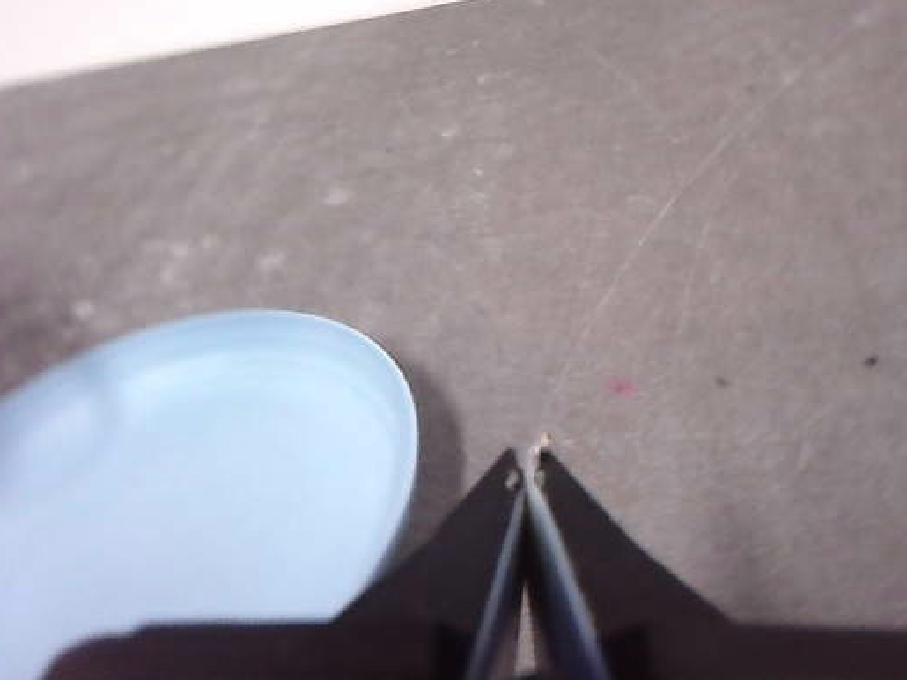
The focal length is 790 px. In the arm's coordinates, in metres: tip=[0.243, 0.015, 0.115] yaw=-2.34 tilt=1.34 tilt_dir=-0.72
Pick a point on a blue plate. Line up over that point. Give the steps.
Blue plate: pixel (180, 480)
Spot straight below the gripper: below the image
Error right in the image: about -0.153 m
Error up in the image: about 0.118 m
Image right, in the arm's axes = (cos(yaw), sin(yaw)) = (cos(-2.34), sin(-2.34)) = (-0.696, -0.718)
Image up, in the arm's axes = (-sin(yaw), cos(yaw)) = (0.718, -0.696)
Move = error right * image right + error up * image up = -0.153 * (-0.696, -0.718) + 0.118 * (0.718, -0.696) = (0.191, 0.028) m
New position = tip + move = (0.243, 0.015) + (0.191, 0.028) = (0.434, 0.043) m
Length of the move = sqrt(0.191^2 + 0.028^2) = 0.193 m
Lined up already (within 0.02 m)? 0.193 >= 0.02, so no
